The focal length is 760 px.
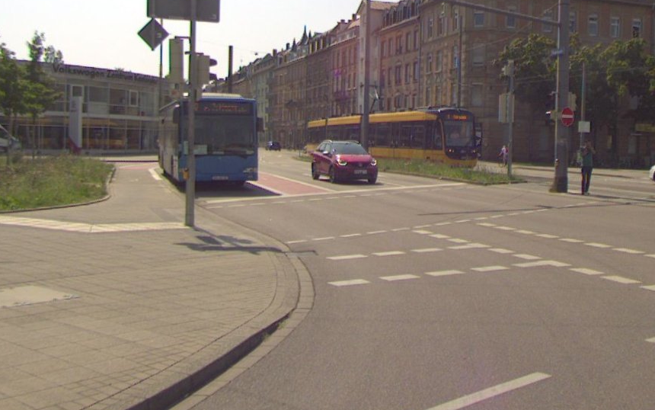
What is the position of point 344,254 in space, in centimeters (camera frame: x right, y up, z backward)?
(26, -67, -1090)

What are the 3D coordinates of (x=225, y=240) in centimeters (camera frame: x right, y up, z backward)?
(-156, -52, -1191)

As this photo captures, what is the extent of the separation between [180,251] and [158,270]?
4.92 feet

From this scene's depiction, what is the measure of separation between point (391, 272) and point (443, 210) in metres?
8.60

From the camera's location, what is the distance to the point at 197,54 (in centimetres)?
1441

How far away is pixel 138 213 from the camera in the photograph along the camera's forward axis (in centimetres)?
1560

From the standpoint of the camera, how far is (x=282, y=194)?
21838 mm

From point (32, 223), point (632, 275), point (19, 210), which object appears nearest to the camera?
point (632, 275)

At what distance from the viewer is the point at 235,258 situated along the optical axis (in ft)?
33.7

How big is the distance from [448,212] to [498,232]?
148 inches

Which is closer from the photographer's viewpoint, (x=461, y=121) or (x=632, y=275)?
(x=632, y=275)

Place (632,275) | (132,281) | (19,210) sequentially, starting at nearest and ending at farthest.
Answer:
(132,281)
(632,275)
(19,210)

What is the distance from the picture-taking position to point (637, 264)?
383 inches

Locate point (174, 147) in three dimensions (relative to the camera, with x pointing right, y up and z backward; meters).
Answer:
(-5.08, 1.86, -25.45)

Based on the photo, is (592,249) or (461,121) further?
(461,121)

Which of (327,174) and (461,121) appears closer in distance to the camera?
(327,174)

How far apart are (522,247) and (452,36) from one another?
6293 cm

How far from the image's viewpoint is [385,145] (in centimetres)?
4704

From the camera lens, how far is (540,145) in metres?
70.0

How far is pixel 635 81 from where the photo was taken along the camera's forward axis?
65375 millimetres

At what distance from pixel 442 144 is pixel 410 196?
62.0 ft

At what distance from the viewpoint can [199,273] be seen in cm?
898

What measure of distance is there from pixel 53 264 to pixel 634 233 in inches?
374
